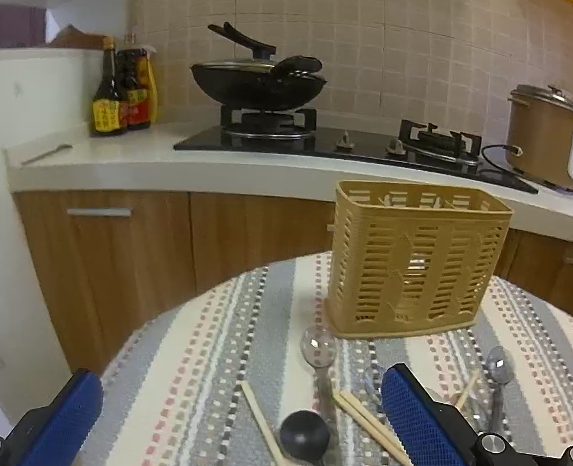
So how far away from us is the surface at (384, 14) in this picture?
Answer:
91.4 centimeters
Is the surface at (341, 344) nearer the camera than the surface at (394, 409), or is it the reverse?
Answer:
the surface at (394, 409)
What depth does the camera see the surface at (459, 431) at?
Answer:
7.0 centimeters
